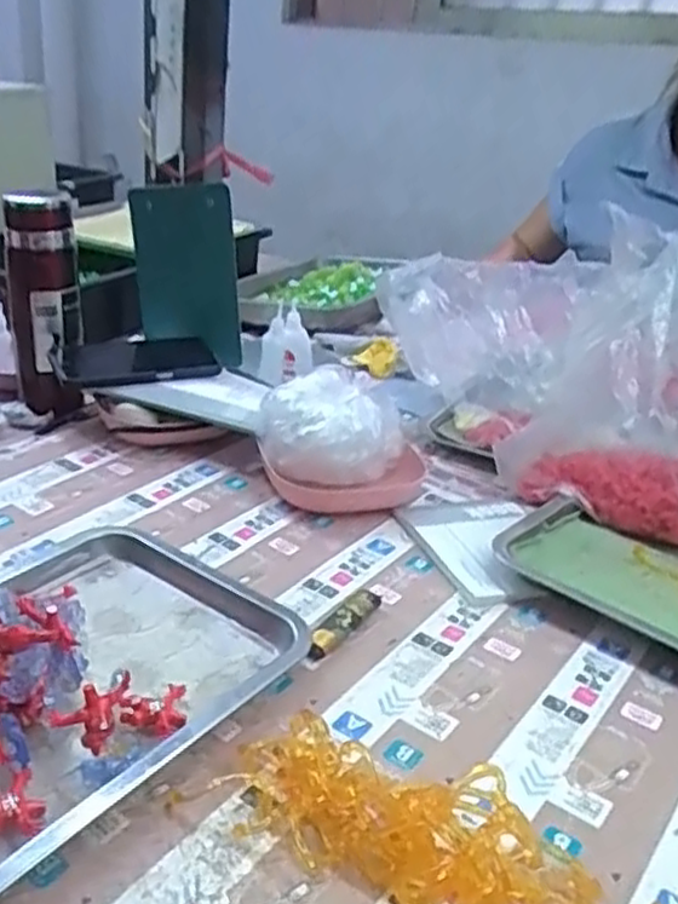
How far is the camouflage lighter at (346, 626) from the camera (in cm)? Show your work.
Endpoints: (307, 657), (374, 591)
True size ≈ 6.6 cm
Size in pixels = √((374 - 307)² + (657 - 591)²) = 94 px
Focal length ≈ 860 px
Depth = focal length × true size / size in pixels = 860 × 6.6 / 94 = 60.4 cm
